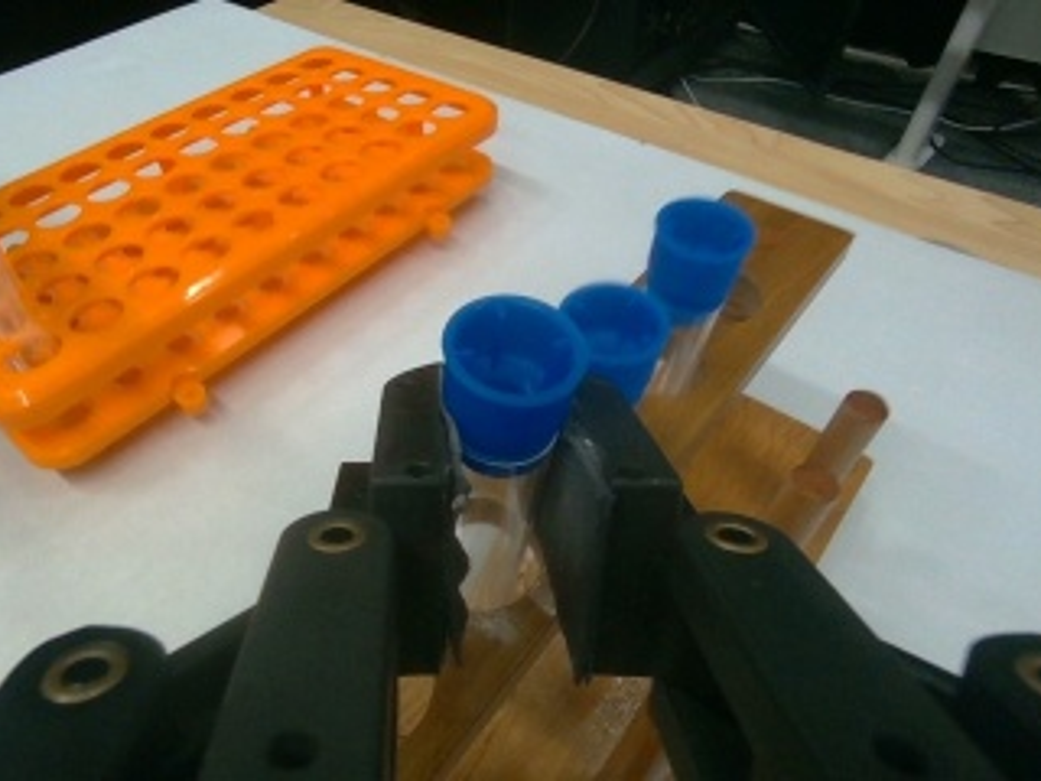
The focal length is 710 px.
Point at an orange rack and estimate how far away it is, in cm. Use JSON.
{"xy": [183, 235], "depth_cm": 26.9}
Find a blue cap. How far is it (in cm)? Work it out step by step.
Pixel: (515, 346)
Opposite edges: (515, 297), (515, 473)
Apparent size = 473 - 297 = 176 px
Physical size ≈ 1.9 cm
Distance = focal length · physical size / apparent size = 710 · 1.9 / 176 = 7.7 cm
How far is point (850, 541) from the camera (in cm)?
21.5
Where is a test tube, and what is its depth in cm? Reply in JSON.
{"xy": [707, 232], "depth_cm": 12.1}
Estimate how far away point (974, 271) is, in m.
0.298
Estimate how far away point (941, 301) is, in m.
0.287
